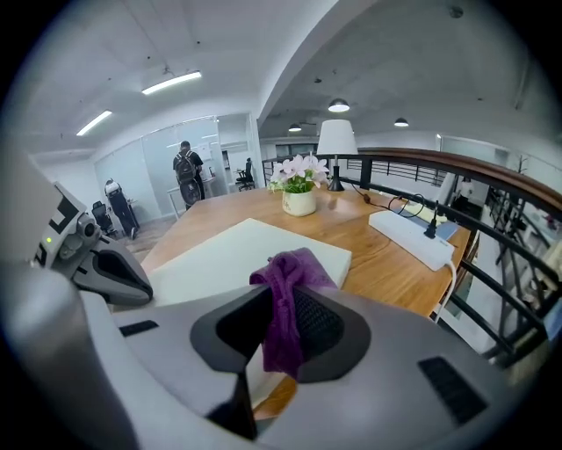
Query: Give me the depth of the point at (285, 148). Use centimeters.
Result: Depth: 562.7 centimeters.
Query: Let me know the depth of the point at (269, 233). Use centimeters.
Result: It's about 25.2 centimeters away.
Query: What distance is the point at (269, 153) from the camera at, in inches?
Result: Roughly 216.8 inches from the viewpoint.
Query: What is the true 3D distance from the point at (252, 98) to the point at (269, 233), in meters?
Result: I get 4.221 meters.
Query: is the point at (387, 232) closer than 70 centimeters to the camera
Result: yep
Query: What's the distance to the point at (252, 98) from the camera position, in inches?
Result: It's roughly 109.1 inches from the lens.
